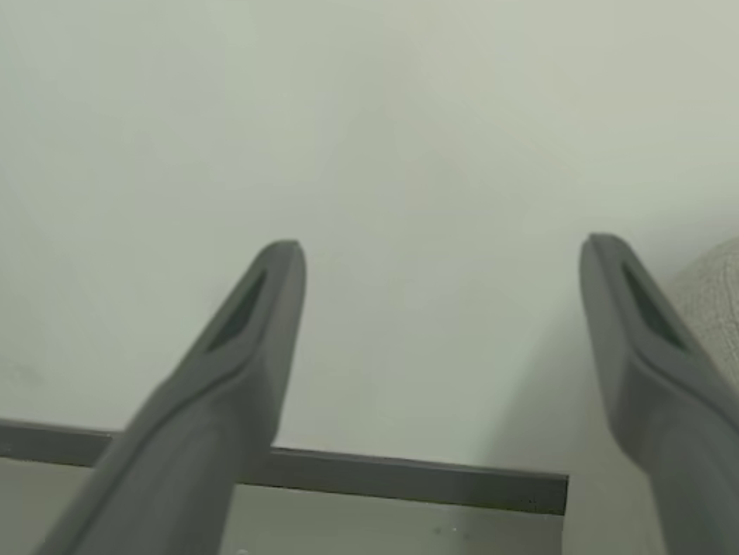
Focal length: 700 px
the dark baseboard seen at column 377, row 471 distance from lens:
22.2 inches.
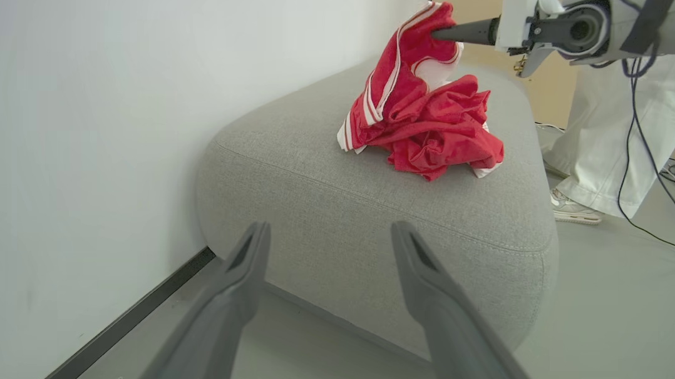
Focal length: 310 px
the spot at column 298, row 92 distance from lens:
25.5 inches.
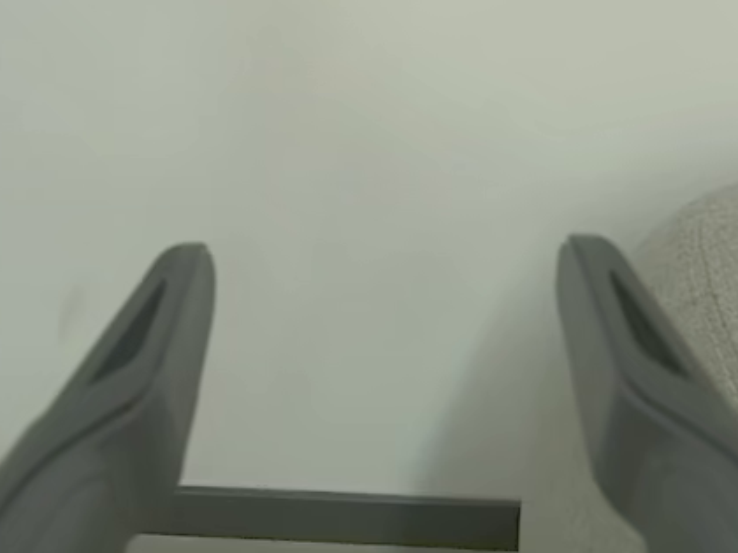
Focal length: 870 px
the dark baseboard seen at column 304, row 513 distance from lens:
21.9 inches.
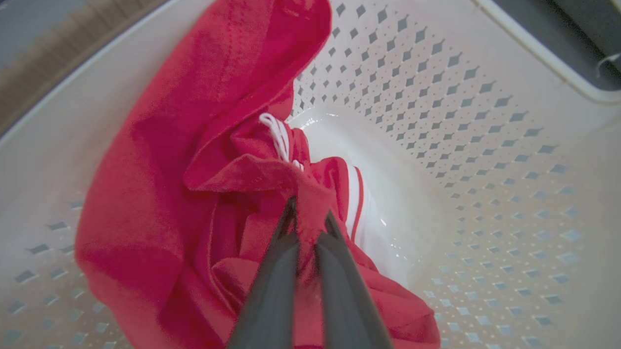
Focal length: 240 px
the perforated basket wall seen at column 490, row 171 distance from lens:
6.2 inches.
